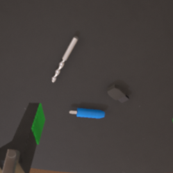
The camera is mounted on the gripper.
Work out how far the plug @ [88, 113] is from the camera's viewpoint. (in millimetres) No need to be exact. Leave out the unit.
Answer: 264
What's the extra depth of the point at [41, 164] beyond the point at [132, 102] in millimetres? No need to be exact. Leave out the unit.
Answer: 224
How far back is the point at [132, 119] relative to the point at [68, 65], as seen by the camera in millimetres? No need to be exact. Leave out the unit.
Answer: 91
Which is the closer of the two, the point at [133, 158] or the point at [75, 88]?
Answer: point at [75, 88]
